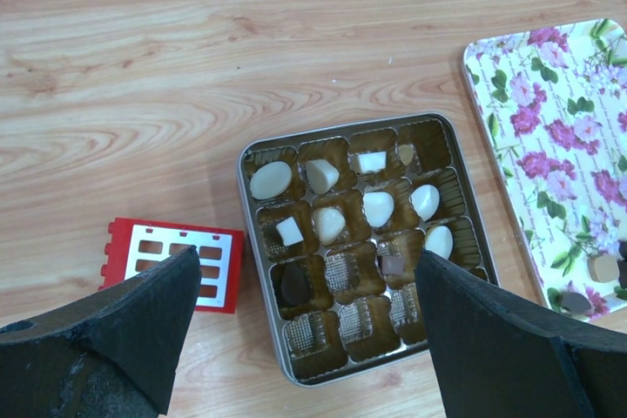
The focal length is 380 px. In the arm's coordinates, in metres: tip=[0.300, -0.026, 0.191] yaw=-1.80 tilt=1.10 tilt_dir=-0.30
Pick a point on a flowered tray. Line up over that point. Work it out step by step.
Flowered tray: pixel (566, 106)
Spot straight below the gripper: (277, 272)
Error right in the image ≈ 0.308 m
Error up in the image ≈ 0.184 m
Image right, in the arm's axes = (cos(yaw), sin(yaw)) = (cos(-1.80), sin(-1.80)) = (-0.227, -0.974)
Image up, in the arm's axes = (-sin(yaw), cos(yaw)) = (0.974, -0.227)
Move = error right * image right + error up * image up = 0.308 * (-0.227, -0.974) + 0.184 * (0.974, -0.227) = (0.109, -0.342) m
New position = tip + move = (0.300, -0.026) + (0.109, -0.342) = (0.409, -0.368) m
Length of the move = sqrt(0.109^2 + (-0.342)^2) = 0.359 m
Lined up before moving (within 0.02 m)? 0.359 >= 0.02, so no
